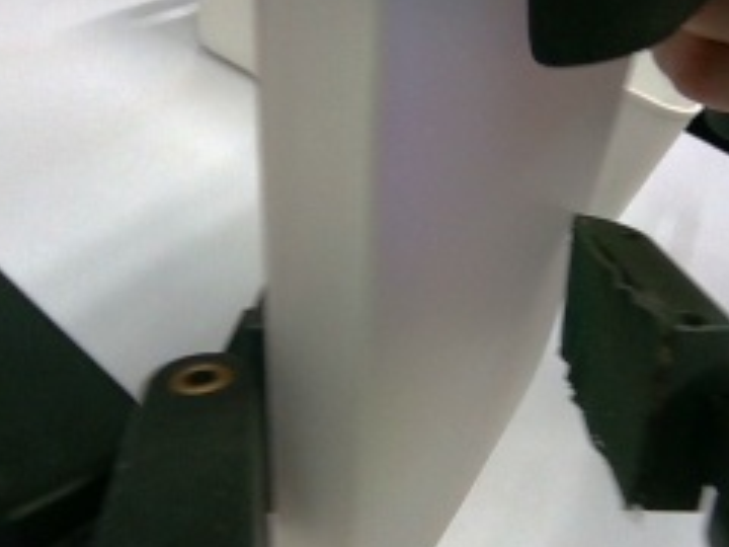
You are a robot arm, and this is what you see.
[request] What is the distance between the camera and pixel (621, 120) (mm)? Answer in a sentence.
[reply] The z-distance from the camera to pixel (621, 120) is 291 millimetres.
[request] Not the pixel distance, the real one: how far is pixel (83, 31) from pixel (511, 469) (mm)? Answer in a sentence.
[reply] The 3D distance between pixel (83, 31) and pixel (511, 469) comes to 330 millimetres.
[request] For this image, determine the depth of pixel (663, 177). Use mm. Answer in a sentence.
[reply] Seen from the camera, pixel (663, 177) lies at a depth of 435 millimetres.
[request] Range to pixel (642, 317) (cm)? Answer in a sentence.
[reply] Along the camera's viewing axis, pixel (642, 317) is 8.0 centimetres out.
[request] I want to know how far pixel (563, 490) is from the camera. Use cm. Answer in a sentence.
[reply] In this image, the depth of pixel (563, 490) is roughly 24.3 centimetres.
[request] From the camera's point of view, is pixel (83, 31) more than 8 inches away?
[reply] Yes
